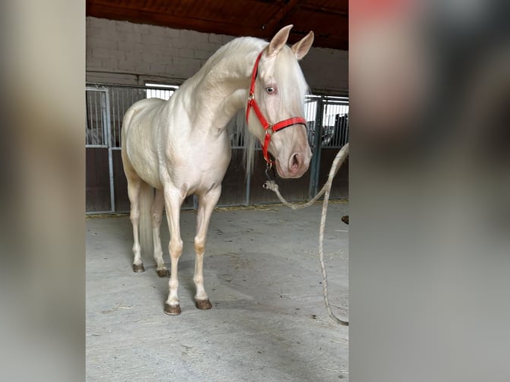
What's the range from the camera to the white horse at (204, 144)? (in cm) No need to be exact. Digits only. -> 313
